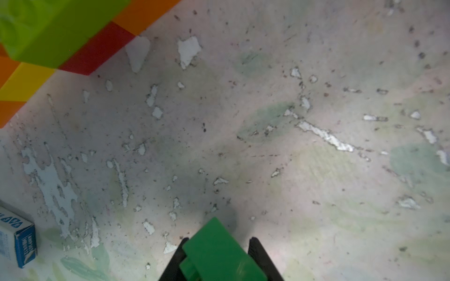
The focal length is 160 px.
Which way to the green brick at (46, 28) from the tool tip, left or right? Left
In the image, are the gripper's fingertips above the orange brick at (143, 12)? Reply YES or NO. NO
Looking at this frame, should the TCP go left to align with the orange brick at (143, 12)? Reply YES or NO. YES
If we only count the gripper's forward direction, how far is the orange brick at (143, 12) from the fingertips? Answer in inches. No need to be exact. Approx. 2 inches
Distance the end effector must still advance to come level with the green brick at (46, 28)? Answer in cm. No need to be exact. Approx. 2 centimeters
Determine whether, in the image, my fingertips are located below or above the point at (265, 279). Above
